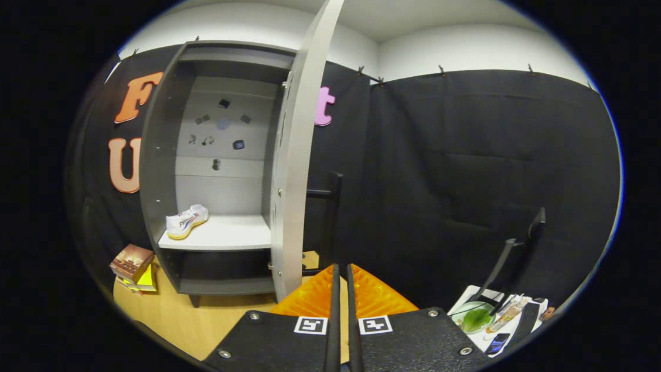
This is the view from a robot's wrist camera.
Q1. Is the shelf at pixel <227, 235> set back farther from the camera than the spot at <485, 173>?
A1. No.

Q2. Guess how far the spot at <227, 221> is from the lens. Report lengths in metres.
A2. Close to 0.545 metres.

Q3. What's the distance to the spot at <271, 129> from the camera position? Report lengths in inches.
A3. 24.7 inches.

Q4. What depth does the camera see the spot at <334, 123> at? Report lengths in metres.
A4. It's roughly 0.963 metres from the lens.

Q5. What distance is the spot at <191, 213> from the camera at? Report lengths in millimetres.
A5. Its depth is about 418 millimetres.

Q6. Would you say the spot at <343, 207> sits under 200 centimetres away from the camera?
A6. Yes.

